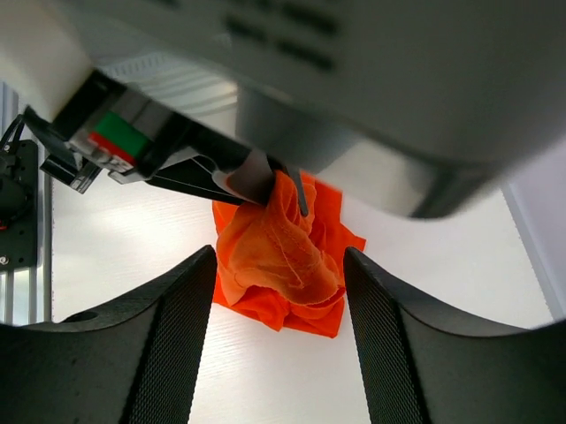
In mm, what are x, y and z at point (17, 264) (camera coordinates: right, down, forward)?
(-367, 73, 471)

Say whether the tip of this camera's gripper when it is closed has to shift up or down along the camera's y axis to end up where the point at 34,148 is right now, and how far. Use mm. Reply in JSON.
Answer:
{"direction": "up", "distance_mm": 115}

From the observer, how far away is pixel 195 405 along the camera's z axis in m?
0.439

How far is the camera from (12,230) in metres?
0.484

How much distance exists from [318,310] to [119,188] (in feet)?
1.130

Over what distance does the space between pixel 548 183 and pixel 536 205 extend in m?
0.042

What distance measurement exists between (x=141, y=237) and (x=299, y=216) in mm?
407

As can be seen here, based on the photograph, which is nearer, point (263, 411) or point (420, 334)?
point (420, 334)

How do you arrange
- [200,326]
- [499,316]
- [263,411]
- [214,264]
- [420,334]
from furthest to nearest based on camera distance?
[499,316] → [263,411] → [214,264] → [200,326] → [420,334]

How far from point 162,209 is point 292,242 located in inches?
16.49

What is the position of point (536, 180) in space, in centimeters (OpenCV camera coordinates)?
(38.6, -4.8, 52.5)

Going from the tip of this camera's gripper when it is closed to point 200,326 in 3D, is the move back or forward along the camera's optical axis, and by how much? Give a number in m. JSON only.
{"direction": "back", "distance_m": 0.031}

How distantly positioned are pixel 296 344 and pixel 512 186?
1.423 ft

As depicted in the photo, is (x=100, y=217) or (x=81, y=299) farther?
(x=100, y=217)

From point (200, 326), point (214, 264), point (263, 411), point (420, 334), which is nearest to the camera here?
point (420, 334)

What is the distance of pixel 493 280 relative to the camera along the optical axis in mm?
516

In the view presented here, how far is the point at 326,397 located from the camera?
17.78 inches

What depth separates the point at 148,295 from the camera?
0.090 meters

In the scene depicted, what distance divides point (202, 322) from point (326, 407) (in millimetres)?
400

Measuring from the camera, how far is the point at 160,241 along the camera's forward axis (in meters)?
0.501

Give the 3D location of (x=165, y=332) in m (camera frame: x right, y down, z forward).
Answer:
(-0.029, 0.030, 0.085)

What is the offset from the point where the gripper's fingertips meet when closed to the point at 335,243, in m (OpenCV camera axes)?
(0.078, 0.029, 0.361)

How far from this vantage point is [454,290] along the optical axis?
1.663 ft

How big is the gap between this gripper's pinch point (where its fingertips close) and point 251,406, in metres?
0.377

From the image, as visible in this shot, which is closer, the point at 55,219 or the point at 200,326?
the point at 200,326

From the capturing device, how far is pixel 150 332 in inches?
2.98

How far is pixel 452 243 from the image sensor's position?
530mm
